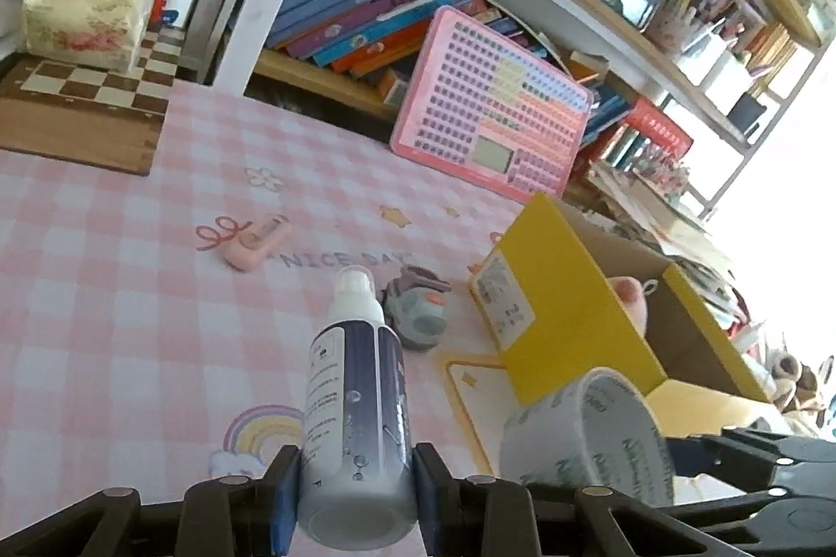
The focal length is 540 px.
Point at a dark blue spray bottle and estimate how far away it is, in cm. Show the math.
Pixel: (357, 406)
Opposite edges: (303, 409), (407, 409)
Apparent size = 407 - 303 = 104 px
Actual size ≈ 2.9 cm
Depth = focal length × actual size / apparent size = 540 × 2.9 / 104 = 15.1 cm
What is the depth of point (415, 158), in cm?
67.1
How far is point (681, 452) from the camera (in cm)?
22.2
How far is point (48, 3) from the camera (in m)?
0.313
